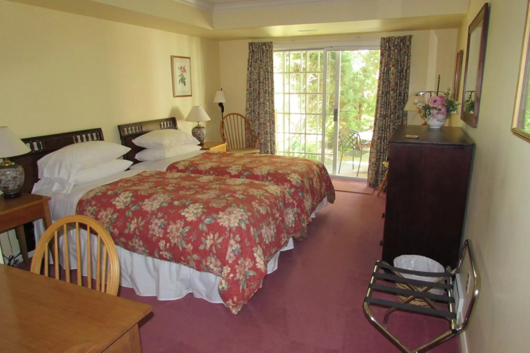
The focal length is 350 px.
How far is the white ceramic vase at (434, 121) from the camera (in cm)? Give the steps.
Edge pixels: (425, 122), (446, 118)
True size ≈ 17.6 cm
Apparent size = √((446 - 425)² + (122 - 118)²) = 21 px
Depth = focal length · true size / apparent size = 350 · 17.6 / 21 = 293.3 cm
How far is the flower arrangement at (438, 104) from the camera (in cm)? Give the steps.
Edge pixels: (417, 108), (458, 102)
True size ≈ 34.2 cm
Apparent size = √((458 - 417)² + (108 - 102)²) = 41 px
Depth = focal length · true size / apparent size = 350 · 34.2 / 41 = 292.0 cm
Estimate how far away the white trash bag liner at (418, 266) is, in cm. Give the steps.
Edge pixels: (393, 261), (444, 290)
True size ≈ 42.0 cm
Apparent size = √((444 - 393)² + (290 - 261)²) = 59 px
Depth = focal length · true size / apparent size = 350 · 42.0 / 59 = 249.2 cm
